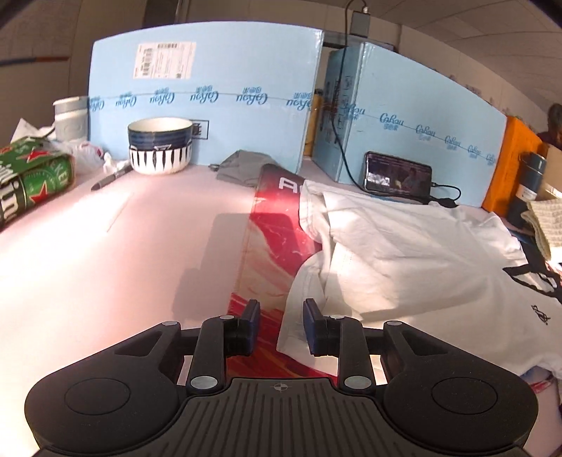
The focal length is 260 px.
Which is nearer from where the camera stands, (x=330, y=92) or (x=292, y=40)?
(x=292, y=40)

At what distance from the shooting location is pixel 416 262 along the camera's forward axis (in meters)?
0.239

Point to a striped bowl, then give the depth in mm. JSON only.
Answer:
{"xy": [160, 145], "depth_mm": 345}

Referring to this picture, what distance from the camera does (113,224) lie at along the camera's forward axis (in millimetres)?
243

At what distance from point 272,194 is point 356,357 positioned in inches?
12.04

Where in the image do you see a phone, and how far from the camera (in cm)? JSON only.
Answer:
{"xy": [398, 176], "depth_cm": 45.7}

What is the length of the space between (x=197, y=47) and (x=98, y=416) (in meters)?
0.496

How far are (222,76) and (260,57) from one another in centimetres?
7.3

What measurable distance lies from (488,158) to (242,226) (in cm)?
63.9

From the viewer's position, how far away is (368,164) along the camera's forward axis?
0.443 metres

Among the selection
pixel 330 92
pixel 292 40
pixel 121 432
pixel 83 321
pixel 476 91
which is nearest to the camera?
pixel 121 432

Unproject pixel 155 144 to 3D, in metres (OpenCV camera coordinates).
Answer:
(-0.191, -0.146, 0.342)

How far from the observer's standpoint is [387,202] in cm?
39.8

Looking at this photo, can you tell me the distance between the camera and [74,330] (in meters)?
0.125

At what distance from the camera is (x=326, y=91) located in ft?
1.664

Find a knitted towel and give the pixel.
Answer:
[548, 220]

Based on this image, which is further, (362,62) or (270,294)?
(362,62)

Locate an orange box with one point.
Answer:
(516, 164)

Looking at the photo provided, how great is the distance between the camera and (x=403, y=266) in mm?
230

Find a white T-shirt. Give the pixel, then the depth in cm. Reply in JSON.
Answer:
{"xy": [404, 253], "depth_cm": 25.3}

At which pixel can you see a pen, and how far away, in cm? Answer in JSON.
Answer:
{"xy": [113, 179], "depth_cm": 34.1}

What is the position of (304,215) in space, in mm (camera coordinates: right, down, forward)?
(25, -31, 305)

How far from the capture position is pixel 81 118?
1.234 feet
